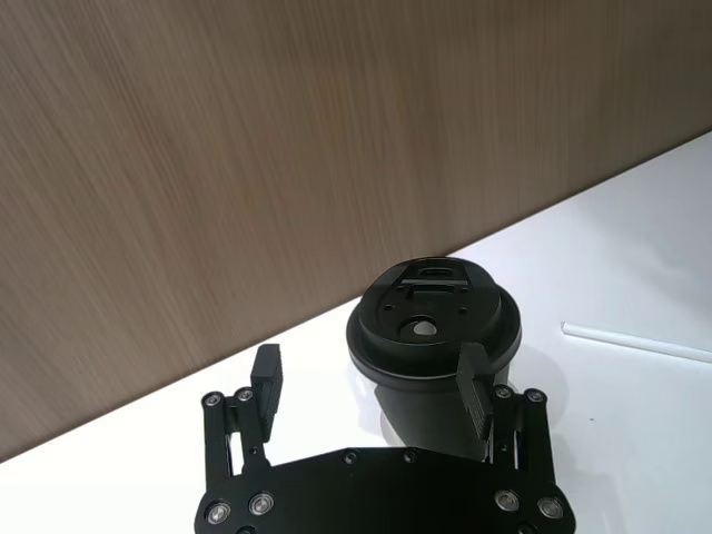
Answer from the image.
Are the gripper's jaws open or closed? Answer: Open
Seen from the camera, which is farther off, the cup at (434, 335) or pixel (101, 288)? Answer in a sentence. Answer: Of the cup at (434, 335) and pixel (101, 288), the one sitting further away is pixel (101, 288).
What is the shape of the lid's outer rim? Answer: Round
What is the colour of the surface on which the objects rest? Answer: White
